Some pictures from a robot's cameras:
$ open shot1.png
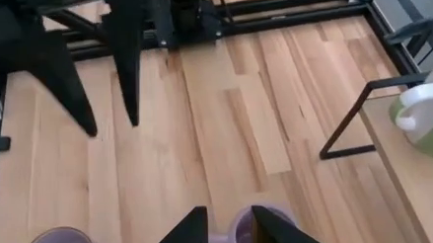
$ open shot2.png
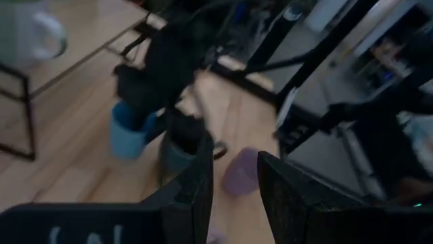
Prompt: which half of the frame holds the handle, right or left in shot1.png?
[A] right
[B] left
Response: A

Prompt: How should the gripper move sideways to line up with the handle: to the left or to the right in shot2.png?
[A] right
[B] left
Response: B

